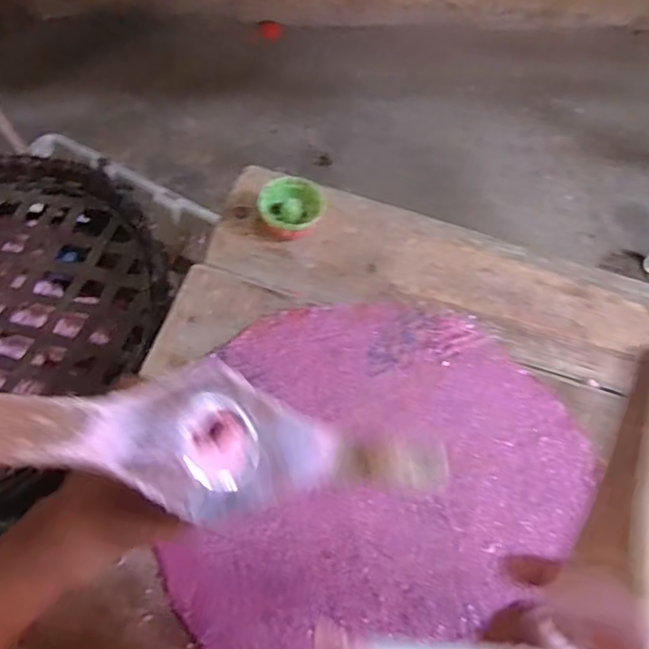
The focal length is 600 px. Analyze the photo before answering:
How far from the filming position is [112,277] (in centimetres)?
63.5

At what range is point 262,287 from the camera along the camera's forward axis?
556mm

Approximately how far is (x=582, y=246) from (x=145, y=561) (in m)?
0.925

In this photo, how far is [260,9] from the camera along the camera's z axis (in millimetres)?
1375

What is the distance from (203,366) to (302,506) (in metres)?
0.212

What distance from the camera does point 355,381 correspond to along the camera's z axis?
1.707ft

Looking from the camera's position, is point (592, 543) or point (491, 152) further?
point (491, 152)

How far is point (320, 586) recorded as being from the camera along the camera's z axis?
1.403 feet

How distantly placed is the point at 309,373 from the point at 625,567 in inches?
12.07

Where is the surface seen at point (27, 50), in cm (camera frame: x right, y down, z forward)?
(-64.9, -59.4, 124.7)

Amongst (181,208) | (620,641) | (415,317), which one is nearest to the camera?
(620,641)

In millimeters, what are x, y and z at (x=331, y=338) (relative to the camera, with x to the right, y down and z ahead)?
(3, 14, 537)

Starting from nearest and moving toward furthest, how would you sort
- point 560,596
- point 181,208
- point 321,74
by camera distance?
point 560,596
point 181,208
point 321,74

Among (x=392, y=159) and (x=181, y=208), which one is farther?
(x=392, y=159)

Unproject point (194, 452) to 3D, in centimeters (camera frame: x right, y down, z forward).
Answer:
(-6.1, 5.9, 26.7)

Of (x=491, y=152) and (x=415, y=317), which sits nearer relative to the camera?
(x=415, y=317)

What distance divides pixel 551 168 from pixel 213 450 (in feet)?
3.598

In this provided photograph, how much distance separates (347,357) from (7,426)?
13.22 inches

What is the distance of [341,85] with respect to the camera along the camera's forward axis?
130.7 centimetres

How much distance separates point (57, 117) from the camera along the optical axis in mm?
1150

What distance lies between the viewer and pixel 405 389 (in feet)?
1.706

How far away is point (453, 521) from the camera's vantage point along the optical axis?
0.468 metres

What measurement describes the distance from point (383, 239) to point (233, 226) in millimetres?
151
